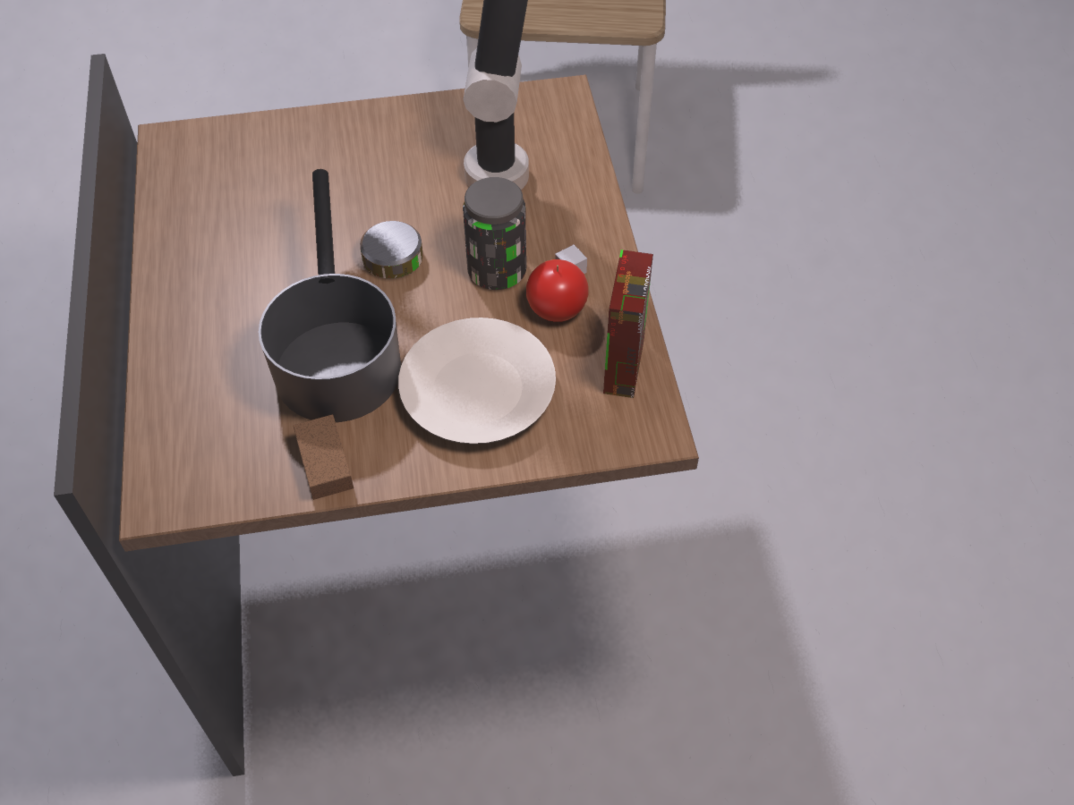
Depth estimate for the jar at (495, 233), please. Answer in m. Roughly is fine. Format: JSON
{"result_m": 1.5}
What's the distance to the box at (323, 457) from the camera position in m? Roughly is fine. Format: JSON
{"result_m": 1.4}
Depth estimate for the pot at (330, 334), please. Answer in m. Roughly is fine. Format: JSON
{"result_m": 1.6}
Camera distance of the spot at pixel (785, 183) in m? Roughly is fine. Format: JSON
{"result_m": 2.9}
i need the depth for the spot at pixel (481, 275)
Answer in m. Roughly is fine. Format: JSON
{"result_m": 1.6}
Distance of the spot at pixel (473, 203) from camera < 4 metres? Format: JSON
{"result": true}
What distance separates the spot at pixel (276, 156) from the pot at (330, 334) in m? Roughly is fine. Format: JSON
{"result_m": 0.4}
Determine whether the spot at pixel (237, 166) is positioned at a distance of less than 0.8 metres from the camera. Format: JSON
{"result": false}
